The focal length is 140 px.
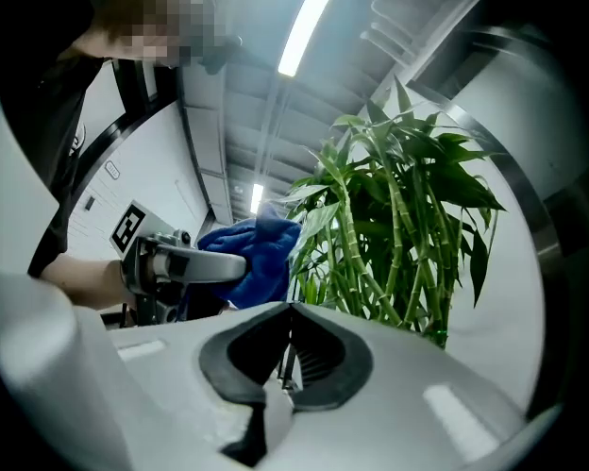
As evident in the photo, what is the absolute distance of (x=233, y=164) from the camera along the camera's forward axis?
2627mm

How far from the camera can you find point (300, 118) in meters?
1.681

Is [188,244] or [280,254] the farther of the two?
[188,244]

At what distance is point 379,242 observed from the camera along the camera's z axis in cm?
38.3

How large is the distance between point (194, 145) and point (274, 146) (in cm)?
135.6

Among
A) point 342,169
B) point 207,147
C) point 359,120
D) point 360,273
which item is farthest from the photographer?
point 207,147

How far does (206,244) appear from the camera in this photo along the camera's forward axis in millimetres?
148

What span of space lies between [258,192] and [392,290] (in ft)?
9.855

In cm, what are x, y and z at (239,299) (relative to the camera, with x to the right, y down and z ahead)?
(-5.5, 6.4, 12.9)

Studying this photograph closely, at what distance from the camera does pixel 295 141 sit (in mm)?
2034

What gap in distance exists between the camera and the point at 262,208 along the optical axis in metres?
0.135

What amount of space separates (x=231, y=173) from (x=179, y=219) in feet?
5.184

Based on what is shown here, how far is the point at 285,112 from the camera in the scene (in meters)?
1.623

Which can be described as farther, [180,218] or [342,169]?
[180,218]

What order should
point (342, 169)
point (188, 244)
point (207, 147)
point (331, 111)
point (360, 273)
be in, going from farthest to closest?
1. point (207, 147)
2. point (331, 111)
3. point (342, 169)
4. point (360, 273)
5. point (188, 244)

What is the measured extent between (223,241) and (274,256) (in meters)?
0.061

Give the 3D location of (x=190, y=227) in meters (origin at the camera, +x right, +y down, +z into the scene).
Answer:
(-2.755, -0.195, 3.266)

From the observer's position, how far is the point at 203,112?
1.354 metres

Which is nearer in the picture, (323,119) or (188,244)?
(188,244)

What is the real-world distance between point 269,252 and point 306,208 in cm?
29.8

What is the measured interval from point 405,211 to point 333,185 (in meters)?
0.205

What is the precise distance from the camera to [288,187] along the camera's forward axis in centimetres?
308.4

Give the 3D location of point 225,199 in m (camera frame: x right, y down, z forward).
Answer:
(-1.715, -0.887, 3.257)
